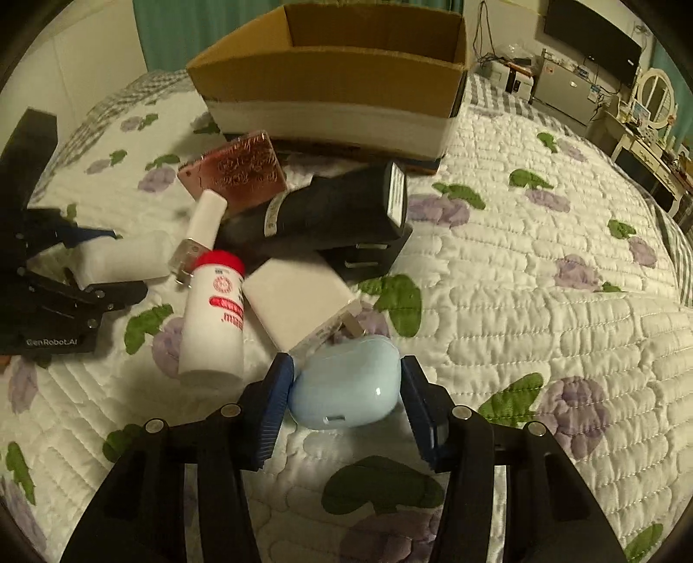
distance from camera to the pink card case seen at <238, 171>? approximately 0.165 metres
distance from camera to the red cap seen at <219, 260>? approximately 0.142 metres
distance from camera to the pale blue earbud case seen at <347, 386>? approximately 0.093 metres
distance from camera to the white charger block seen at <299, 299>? approximately 0.135 metres
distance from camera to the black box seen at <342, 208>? approximately 0.113 metres
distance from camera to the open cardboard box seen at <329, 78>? approximately 0.133 metres
